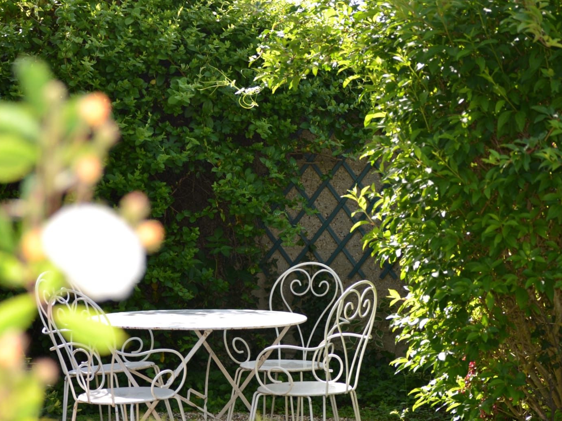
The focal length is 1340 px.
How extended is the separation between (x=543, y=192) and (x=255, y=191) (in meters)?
4.66

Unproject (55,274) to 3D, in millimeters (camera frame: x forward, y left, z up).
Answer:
(749, 126, -36)

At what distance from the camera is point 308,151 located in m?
9.27

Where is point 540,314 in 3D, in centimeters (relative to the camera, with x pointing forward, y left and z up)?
(453, -87, -35)

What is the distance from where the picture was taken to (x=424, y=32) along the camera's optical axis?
4.18 meters

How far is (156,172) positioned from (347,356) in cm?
198

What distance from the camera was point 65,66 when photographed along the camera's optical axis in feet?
26.2

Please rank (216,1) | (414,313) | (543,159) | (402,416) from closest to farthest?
(543,159), (414,313), (402,416), (216,1)

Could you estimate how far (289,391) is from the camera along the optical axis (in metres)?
5.73

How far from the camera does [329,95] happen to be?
9.31m

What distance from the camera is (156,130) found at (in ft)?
27.9

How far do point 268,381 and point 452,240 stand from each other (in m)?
4.01

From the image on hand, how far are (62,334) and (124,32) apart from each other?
2.57m

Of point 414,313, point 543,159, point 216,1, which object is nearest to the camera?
point 543,159

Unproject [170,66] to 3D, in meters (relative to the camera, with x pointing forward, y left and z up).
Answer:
(8.47, 0.70, 0.91)

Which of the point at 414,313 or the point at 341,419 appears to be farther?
the point at 341,419

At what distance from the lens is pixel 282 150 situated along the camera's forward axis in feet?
29.8

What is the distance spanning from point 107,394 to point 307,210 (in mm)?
3630

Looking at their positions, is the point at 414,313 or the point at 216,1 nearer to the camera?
the point at 414,313

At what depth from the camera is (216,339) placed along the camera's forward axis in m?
8.86

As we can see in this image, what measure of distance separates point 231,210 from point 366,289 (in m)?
2.67

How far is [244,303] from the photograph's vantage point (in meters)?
9.05

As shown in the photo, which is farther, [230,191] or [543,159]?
[230,191]
